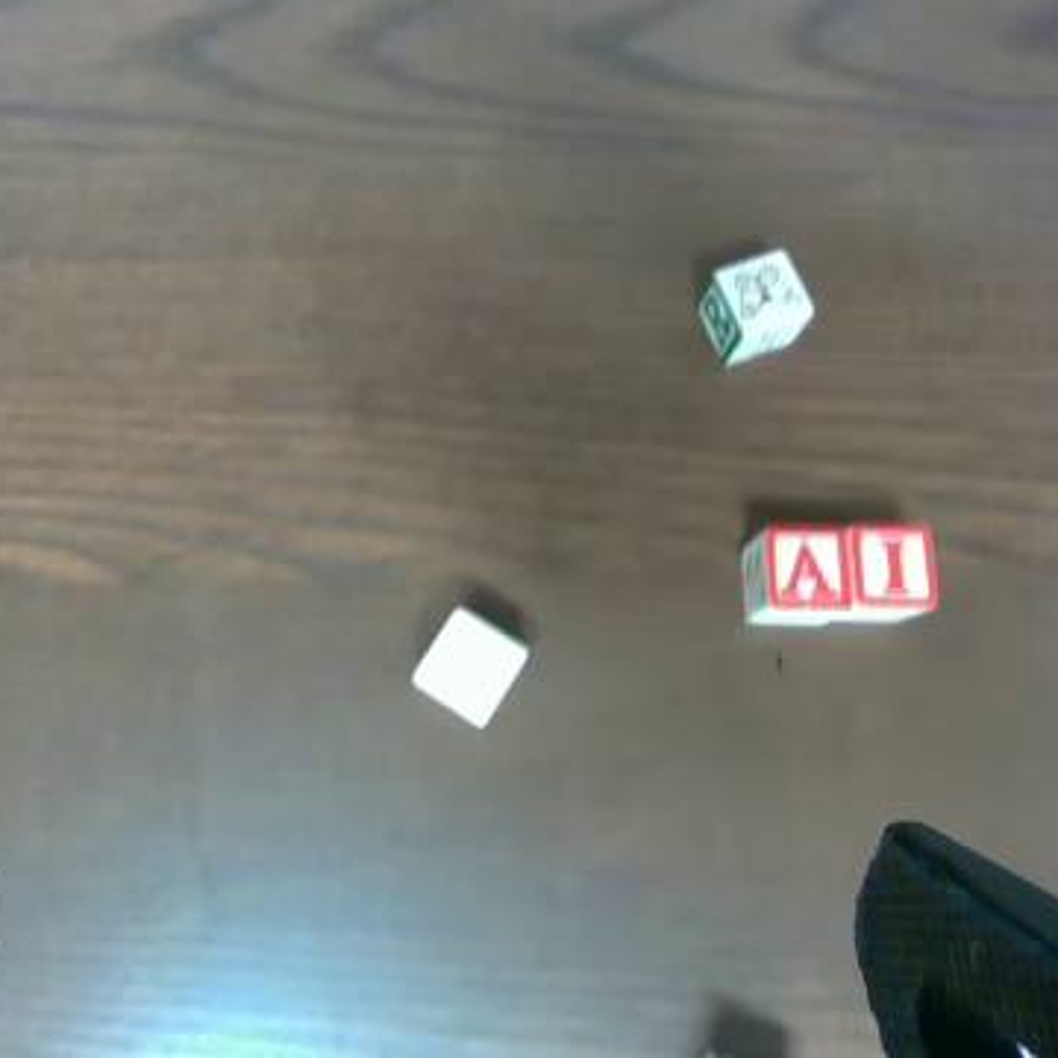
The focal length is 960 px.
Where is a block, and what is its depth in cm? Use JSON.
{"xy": [468, 671], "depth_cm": 33.5}
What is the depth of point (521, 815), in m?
0.35
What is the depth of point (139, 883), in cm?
34.9
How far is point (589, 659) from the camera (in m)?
0.36
